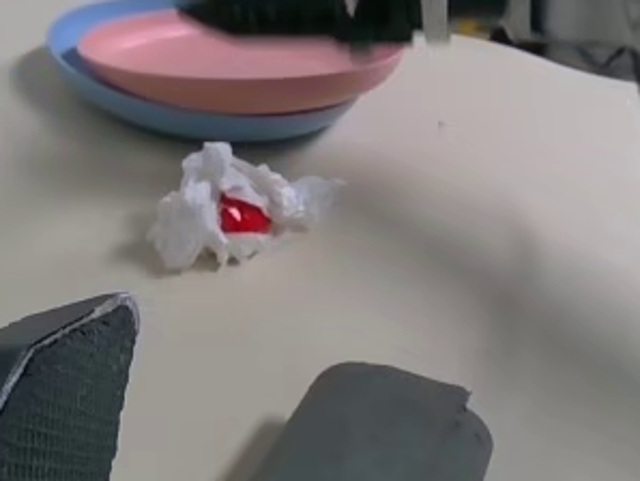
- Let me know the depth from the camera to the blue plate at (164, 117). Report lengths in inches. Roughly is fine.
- 18 in.
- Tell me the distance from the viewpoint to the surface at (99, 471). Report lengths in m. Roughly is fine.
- 0.09 m.
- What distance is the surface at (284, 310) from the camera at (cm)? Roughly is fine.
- 35 cm.
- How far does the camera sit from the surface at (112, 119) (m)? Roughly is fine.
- 0.48 m.
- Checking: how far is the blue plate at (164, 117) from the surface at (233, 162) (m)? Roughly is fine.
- 0.10 m.
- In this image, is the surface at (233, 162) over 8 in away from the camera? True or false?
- True.
